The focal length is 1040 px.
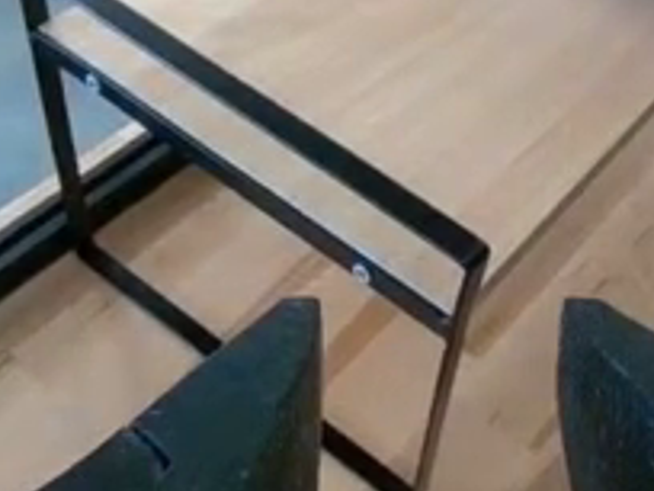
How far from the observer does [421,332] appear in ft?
1.640

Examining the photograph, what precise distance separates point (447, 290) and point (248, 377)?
0.248 m

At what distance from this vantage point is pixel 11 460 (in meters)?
0.445

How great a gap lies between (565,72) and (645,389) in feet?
1.097

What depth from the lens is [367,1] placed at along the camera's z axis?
0.421 metres

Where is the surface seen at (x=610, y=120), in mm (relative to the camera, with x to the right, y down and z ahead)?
(107, -47, 386)

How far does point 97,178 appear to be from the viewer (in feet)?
1.711

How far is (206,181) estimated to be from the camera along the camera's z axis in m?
0.550

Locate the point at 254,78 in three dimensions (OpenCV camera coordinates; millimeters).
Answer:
(-27, -63, 388)

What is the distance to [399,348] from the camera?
0.494 meters

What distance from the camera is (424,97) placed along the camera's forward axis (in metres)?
0.387

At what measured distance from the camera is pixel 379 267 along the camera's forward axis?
33.4cm

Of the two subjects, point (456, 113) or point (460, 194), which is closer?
point (460, 194)

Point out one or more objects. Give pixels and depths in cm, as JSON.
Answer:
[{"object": "shelf board", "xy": [386, 30], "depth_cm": 41.1}]

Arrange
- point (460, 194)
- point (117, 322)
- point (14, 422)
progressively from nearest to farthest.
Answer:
point (460, 194), point (14, 422), point (117, 322)

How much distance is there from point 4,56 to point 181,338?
5.055ft

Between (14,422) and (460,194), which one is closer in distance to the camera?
(460,194)

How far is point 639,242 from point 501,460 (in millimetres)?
156
